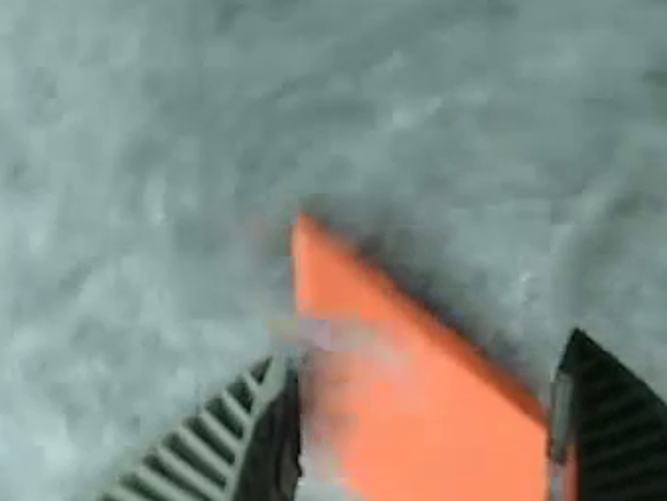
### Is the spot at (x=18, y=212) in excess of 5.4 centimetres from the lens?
yep

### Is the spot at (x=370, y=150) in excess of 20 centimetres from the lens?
nope

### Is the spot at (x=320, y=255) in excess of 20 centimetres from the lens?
nope

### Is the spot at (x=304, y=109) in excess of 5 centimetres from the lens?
yep

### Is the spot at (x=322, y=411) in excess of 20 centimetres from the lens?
nope

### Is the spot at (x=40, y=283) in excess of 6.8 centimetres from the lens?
yep

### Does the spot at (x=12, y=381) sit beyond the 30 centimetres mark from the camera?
nope

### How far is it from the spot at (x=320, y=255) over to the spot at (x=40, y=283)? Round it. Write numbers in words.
four centimetres

